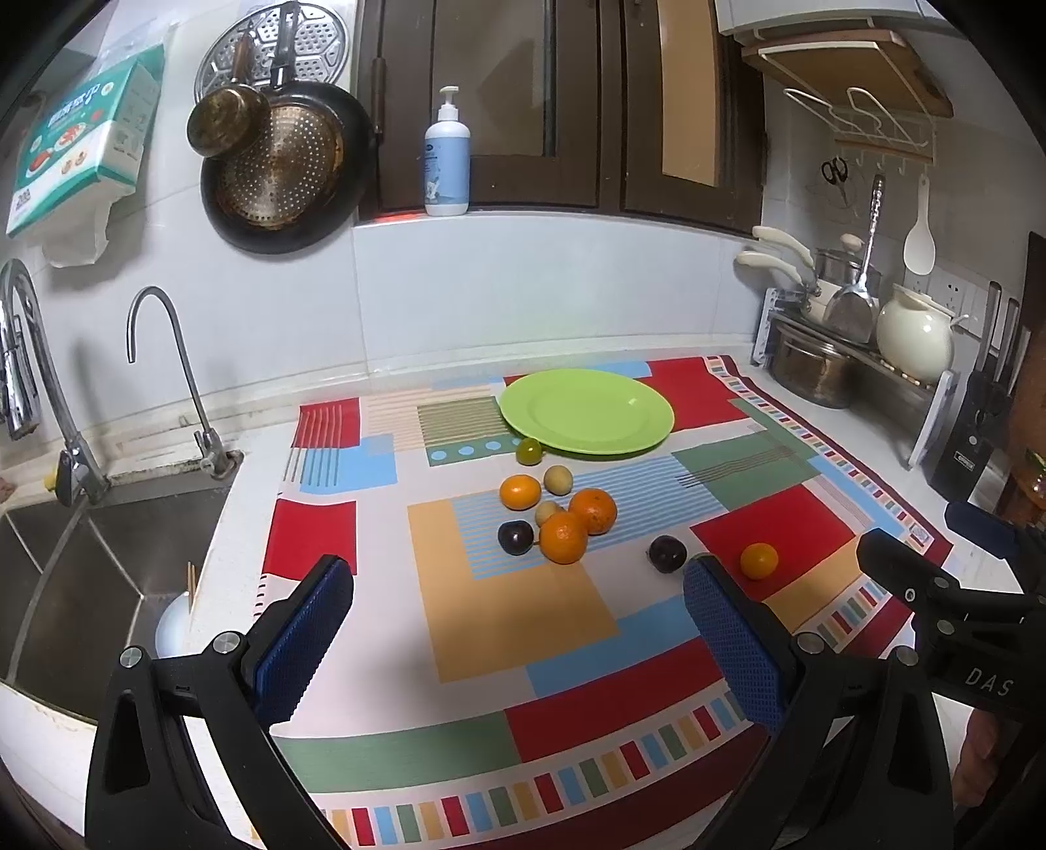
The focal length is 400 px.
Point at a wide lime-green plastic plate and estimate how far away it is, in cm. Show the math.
Position in the image: (586, 411)
Endpoints: (500, 405), (673, 418)
Size in the image = sqrt((673 - 500)^2 + (418 - 405)^2) = 173 px
Physical size ≈ 21.8 cm
Depth = focal length * physical size / size in the image = 400 * 21.8 / 173 = 50.4 cm
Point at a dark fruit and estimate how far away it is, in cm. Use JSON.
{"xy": [666, 553], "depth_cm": 29.0}
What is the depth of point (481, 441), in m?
0.460
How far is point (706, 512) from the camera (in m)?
0.357
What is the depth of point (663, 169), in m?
0.544
